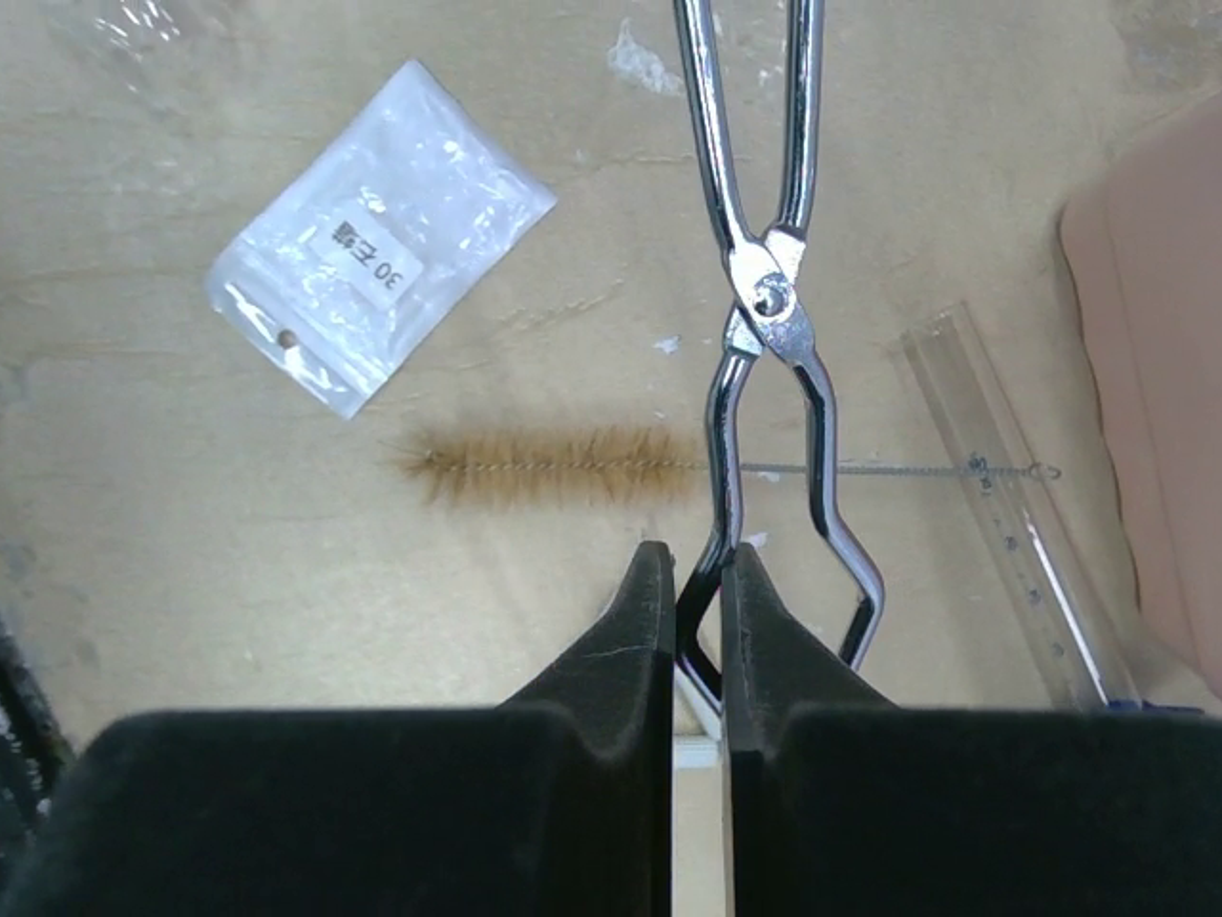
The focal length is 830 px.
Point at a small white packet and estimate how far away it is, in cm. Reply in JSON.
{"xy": [337, 281], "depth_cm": 25.4}
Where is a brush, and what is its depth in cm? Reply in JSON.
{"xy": [634, 467], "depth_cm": 27.4}
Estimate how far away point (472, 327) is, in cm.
26.3
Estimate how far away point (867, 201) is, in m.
0.272
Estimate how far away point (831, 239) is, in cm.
27.2
